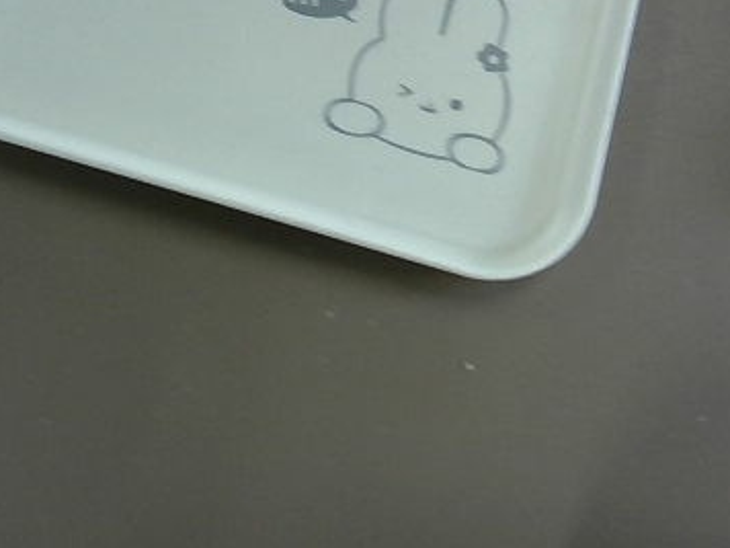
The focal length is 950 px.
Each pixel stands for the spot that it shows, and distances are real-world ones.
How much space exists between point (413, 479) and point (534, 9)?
16.0 centimetres

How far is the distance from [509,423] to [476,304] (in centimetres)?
3.8

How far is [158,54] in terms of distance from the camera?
0.31m

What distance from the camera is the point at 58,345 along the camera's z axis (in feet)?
0.97

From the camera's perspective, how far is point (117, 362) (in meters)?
0.30

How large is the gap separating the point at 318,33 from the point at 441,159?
2.32 inches

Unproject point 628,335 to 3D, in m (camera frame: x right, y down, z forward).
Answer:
(0.085, 0.019, 0.309)

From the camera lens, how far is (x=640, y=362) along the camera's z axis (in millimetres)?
308

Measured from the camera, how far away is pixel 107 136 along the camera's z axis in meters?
0.30

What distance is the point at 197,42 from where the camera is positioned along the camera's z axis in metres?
0.31

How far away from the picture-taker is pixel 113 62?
0.31m

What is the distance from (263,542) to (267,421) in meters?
0.04

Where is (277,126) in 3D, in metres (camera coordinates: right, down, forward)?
(-0.029, -0.048, 0.308)

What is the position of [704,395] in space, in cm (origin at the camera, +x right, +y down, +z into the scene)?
(10.8, 3.8, 30.8)

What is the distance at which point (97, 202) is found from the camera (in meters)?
0.30

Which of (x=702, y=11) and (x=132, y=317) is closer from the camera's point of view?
(x=132, y=317)

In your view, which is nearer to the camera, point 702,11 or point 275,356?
point 275,356

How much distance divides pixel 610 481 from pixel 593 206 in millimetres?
87

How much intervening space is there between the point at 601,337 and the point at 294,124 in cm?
12.1

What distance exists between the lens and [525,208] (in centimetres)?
30.8
